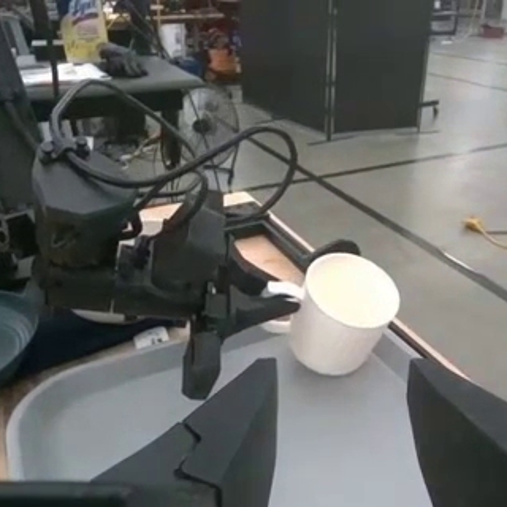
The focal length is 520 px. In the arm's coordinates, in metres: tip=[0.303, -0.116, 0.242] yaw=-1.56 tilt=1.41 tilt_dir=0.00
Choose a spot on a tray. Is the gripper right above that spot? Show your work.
Tray: pixel (325, 474)
Spot straight below the gripper: below the image
Offset right in the image ≈ 0.022 m
Offset up in the image ≈ 0.191 m
Image right, in the arm's axes = (cos(yaw), sin(yaw)) = (cos(-1.56), sin(-1.56)) = (0.011, -1.000)
Image up, in the arm's axes = (-sin(yaw), cos(yaw)) = (1.000, 0.011)
Move = offset right · image right + offset up · image up = 0.022 · (0.011, -1.000) + 0.191 · (1.000, 0.011) = (0.191, -0.020) m
New position = tip + move = (0.303, -0.116) + (0.191, -0.020) = (0.494, -0.136) m
Distance to move = √(0.191² + (-0.020)²) = 0.192 m
Lined up (within 0.02 m)? 0.192 ≥ 0.02, so no
